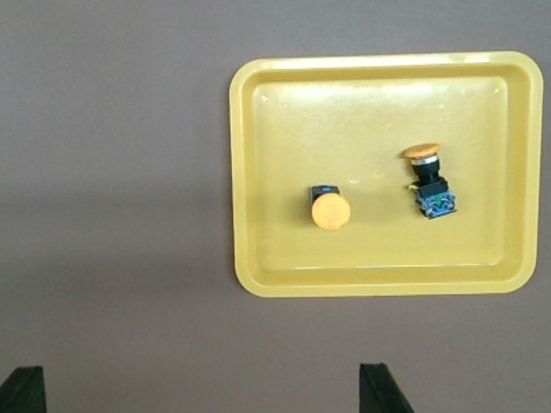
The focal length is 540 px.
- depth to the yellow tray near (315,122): 60 centimeters
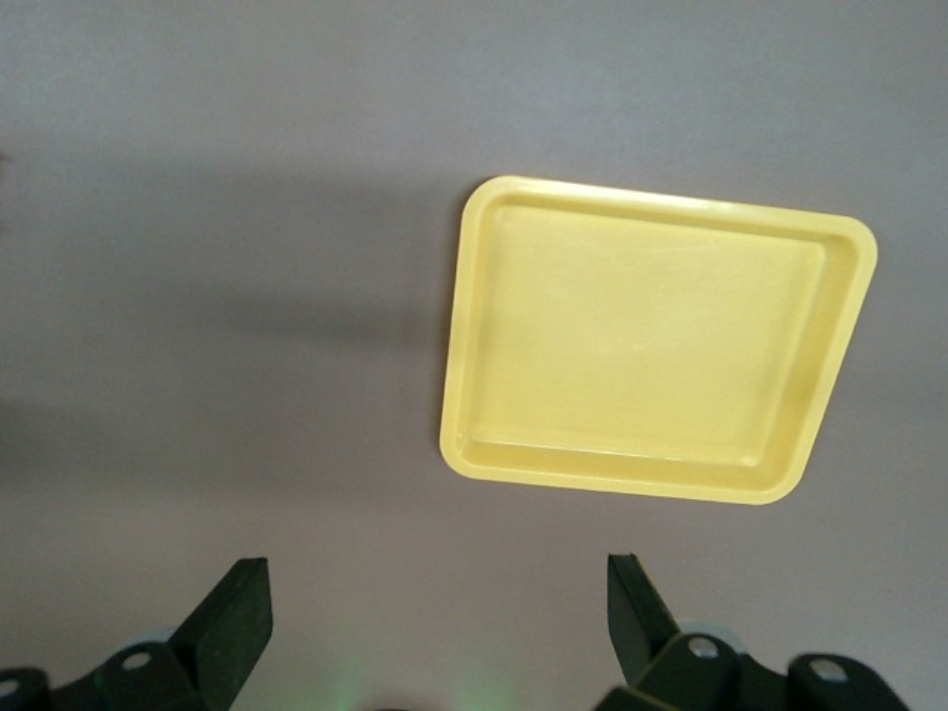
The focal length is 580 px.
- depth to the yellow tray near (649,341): 50 centimeters
